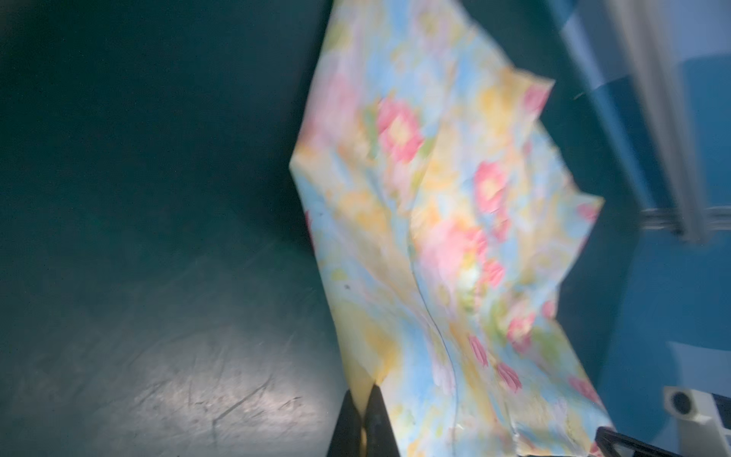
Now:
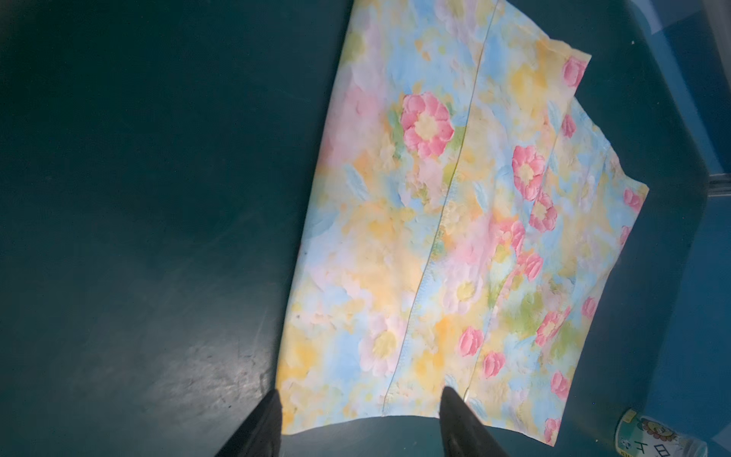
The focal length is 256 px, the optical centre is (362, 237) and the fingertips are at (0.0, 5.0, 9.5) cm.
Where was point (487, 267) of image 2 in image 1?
[455, 274]
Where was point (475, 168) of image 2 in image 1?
[440, 178]
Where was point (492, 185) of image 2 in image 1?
[455, 196]
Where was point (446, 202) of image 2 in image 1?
[412, 207]
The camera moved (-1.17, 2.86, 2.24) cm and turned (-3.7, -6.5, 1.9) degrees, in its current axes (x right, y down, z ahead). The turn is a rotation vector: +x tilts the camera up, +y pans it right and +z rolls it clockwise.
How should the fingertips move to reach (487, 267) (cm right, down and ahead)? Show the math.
In image 1: (455, 274)
Lens distortion: small, but non-square pixels can throw off triangulation
Depth ≈ 25.3 cm
Right of the camera ≈ 12.4 cm
Down from the camera ≈ 2.8 cm
From the fingertips = (right, down, depth) − fingertips = (12.4, 2.8, 25.3) − (0.0, 5.0, 9.5) = (12.4, -2.2, 15.8) cm
Would the fingertips close on that exact spot? no
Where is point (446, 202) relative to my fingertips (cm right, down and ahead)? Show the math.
In image 1: (412, 207)
Lens distortion: small, but non-square pixels can throw off triangulation
Depth ≈ 21.9 cm
Right of the camera ≈ 7.2 cm
Down from the camera ≈ -2.8 cm
From the fingertips = (right, down, depth) − fingertips = (7.2, -2.8, 21.9) − (0.0, 5.0, 9.5) = (7.2, -7.8, 12.4) cm
Would the fingertips close on that exact spot? no
